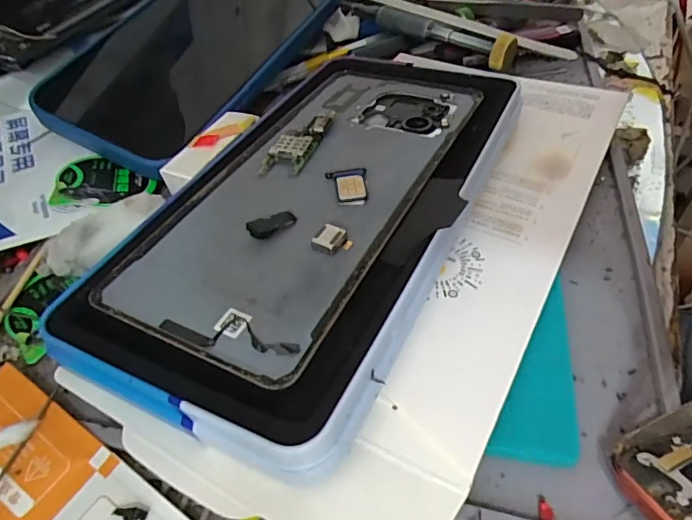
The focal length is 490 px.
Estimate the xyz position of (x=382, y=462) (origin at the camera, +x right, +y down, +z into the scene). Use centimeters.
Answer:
(0.9, 4.9, 11.7)

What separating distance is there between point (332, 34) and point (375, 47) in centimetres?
3.0

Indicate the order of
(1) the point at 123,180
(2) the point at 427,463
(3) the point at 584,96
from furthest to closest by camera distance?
(3) the point at 584,96 → (1) the point at 123,180 → (2) the point at 427,463

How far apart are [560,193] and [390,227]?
0.07 meters

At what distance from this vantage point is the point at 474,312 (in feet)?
0.48

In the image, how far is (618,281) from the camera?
6.39 inches

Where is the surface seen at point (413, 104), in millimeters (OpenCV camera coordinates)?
(30, -70, 218)

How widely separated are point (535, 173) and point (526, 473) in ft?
0.38

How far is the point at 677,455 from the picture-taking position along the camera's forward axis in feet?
0.38

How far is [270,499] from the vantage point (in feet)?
0.36

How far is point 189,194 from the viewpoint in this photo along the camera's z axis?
0.18 m

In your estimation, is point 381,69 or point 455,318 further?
point 381,69

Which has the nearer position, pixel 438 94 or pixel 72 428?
pixel 72 428

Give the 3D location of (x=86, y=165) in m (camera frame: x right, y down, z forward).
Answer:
(-0.111, -0.041, 0.208)

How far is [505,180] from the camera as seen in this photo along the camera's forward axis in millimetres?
190

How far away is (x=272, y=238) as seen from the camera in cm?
15.6

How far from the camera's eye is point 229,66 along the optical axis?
334 mm

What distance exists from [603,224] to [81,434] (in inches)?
7.31

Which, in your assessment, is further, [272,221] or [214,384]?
[272,221]

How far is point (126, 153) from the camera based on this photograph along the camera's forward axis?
0.20 m

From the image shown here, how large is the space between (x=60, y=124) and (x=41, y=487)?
154 mm

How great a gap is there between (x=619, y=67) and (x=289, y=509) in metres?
0.28

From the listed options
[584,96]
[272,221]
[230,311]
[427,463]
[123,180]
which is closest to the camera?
[427,463]
